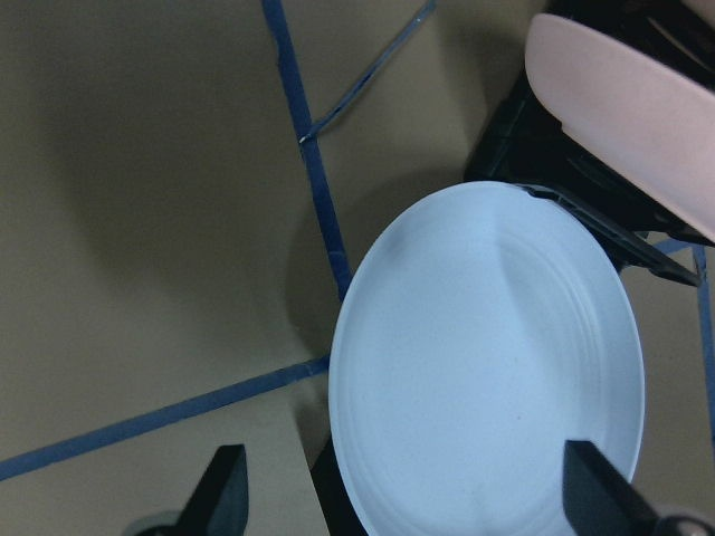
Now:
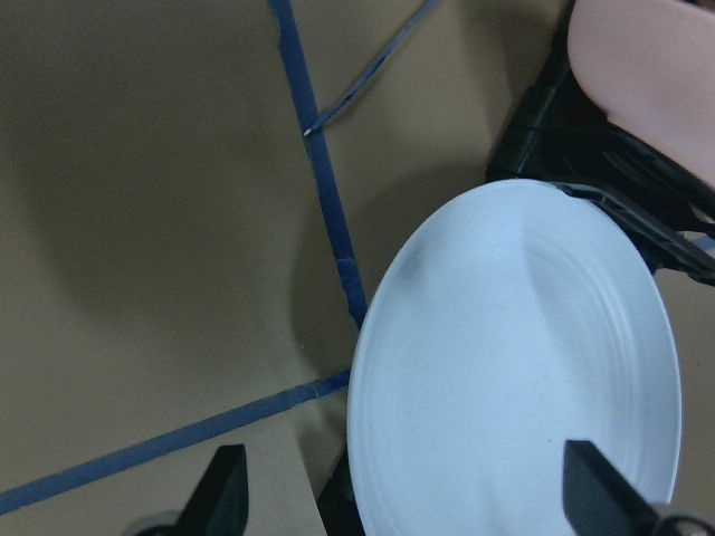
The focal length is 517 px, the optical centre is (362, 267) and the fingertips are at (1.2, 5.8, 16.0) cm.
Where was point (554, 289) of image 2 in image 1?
[526, 282]
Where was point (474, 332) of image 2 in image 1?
[449, 317]
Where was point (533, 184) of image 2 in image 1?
[501, 186]
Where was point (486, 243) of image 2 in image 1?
[460, 238]
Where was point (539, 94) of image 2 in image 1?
[510, 107]
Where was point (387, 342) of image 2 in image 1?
[366, 324]
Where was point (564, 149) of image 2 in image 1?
[533, 154]
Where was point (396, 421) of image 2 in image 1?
[377, 394]
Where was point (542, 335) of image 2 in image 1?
[513, 323]
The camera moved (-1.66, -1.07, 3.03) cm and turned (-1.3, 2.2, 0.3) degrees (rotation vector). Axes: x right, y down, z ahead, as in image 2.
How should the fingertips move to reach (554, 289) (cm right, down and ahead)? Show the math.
Match in image 1: (526, 282)
Lens distortion: small
With the camera's turn undone = (526, 282) rotated by (1.3, -2.2, -0.3) degrees = (504, 269)
Disparity in x = 504 - 554 = -50 px
Pixels from centre = 504 - 362 = 142 px
Depth = (focal length * move right - pixels from centre * move ahead) / disparity = (517 * (-1.66) - 142 * 3.03) / (-50) = (-858.22 - 430.26) / (-50) = -1288.48 / (-50) = 25.8 cm
Right of the camera = (x - centre x) * depth / focal length = (554 - 362) * 25.8 / 517 = 9.6 cm
Down from the camera = (y - centre y) * depth / focal length = (289 - 267) * 25.8 / 517 = 1.1 cm
Offset = (right, down, depth) - fingertips = (9.6, 1.1, 25.8) - (1.2, 5.8, 16.0) = (8.4, -4.7, 9.8) cm
Is that point where the fingertips would close? no
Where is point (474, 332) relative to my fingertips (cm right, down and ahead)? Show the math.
Match in image 1: (449, 317)
Lens distortion: small
With the camera's turn undone = (449, 317) rotated by (1.3, -2.2, -0.3) degrees = (429, 305)
Disparity in x = 429 - 474 = -45 px
Pixels from centre = 429 - 362 = 67 px
Depth = (focal length * move right - pixels from centre * move ahead) / disparity = (517 * (-1.66) - 67 * 3.03) / (-45) = (-858.22 - 203.01) / (-45) = -1061.23 / (-45) = 23.6 cm
Right of the camera = (x - centre x) * depth / focal length = (474 - 362) * 23.6 / 517 = 5.1 cm
Down from the camera = (y - centre y) * depth / focal length = (332 - 267) * 23.6 / 517 = 3.0 cm
Offset = (right, down, depth) - fingertips = (5.1, 3.0, 23.6) - (1.2, 5.8, 16.0) = (3.9, -2.8, 7.6) cm
Is that point where the fingertips would close? no
